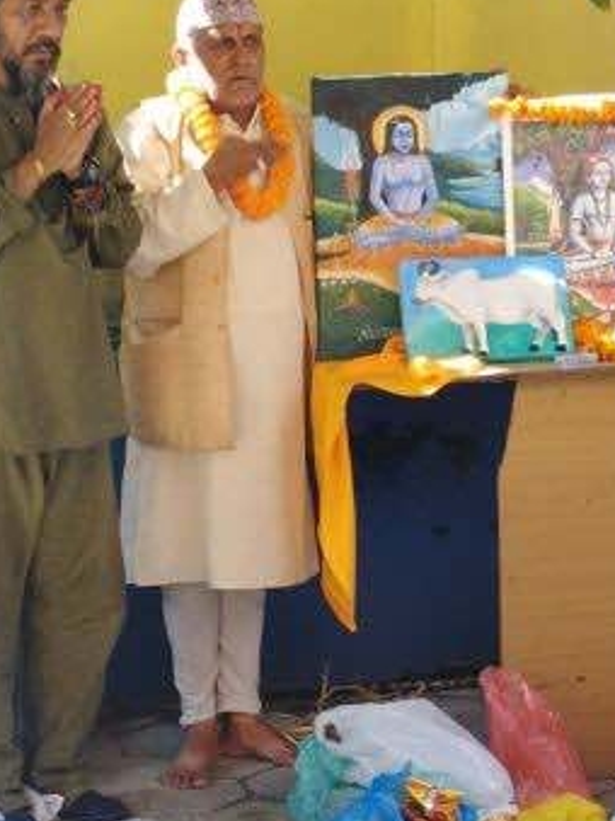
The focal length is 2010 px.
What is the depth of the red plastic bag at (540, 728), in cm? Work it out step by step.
Endpoints: (493, 667), (554, 796)
Actual span: about 32.2 cm
Span in pixels = sqrt((554 - 493)^2 + (796 - 667)^2) = 143 px
Distance from the camera = focal length * actual span / span in pixels = 2010 * 32.2 / 143 = 452.6 cm
